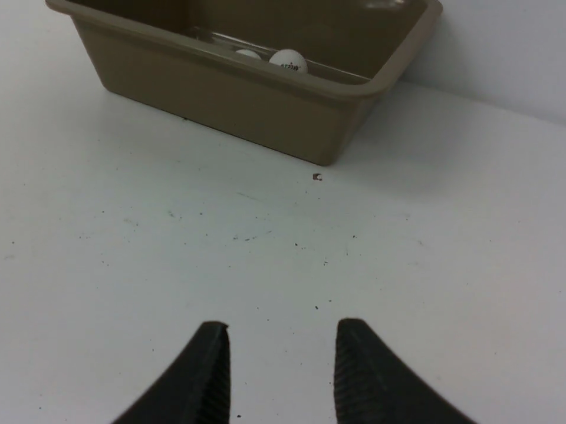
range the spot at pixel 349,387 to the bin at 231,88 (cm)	36.4
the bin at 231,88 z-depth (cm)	43.5
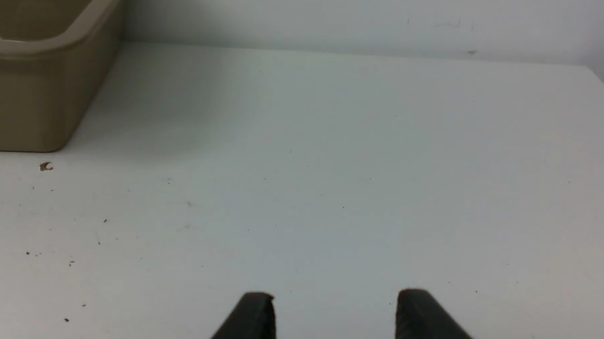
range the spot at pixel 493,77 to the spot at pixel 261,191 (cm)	28.0
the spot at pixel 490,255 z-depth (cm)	36.4
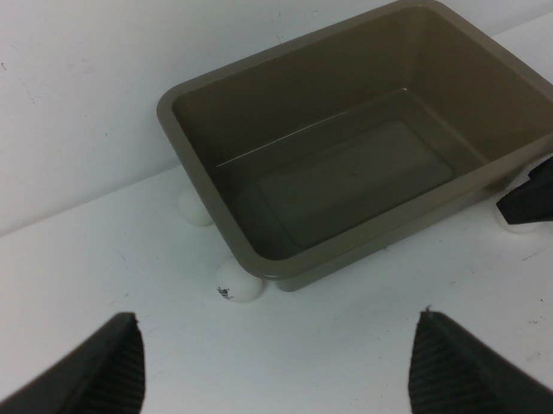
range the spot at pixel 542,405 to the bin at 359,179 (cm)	46.0
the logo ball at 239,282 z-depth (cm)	43.5
